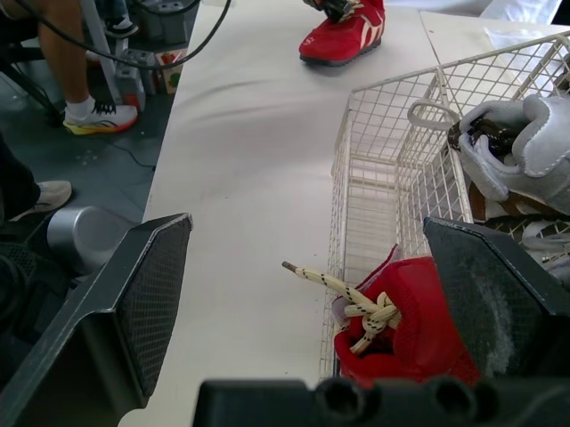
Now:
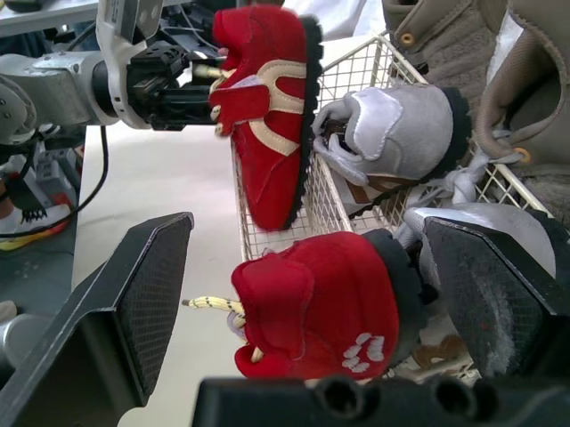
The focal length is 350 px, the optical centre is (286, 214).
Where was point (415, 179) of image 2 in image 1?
[564, 213]
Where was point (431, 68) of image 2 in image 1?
out of view
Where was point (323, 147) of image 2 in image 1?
[469, 146]
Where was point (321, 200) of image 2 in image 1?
[436, 195]
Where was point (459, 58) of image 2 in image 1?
out of view
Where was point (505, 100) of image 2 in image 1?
out of view
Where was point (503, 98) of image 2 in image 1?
out of view
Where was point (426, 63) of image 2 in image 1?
out of view
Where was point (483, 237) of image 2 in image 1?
on the gripper
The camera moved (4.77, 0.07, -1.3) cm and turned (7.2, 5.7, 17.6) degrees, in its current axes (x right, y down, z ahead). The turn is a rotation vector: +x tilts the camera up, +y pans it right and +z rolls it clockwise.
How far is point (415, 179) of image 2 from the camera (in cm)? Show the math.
In image 1: (564, 213)
Lens distortion: small
With the camera's turn undone = (564, 213) rotated by (-7.2, -5.7, -17.6) degrees = (504, 182)
Parallax in x = 504 - 415 = 89 px
Pixels from centre = 504 - 286 = 218 px
Depth = (focal length * move right - pixels from centre * move ahead) / parallax = (350 * 4.77 - 218 * (-1.3)) / 89 = (1669.5 - (-283.4)) / 89 = 1952.9 / 89 = 21.9 cm
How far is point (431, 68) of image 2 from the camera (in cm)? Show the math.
In image 1: out of view, so can't triangulate
Depth: about 23.5 cm
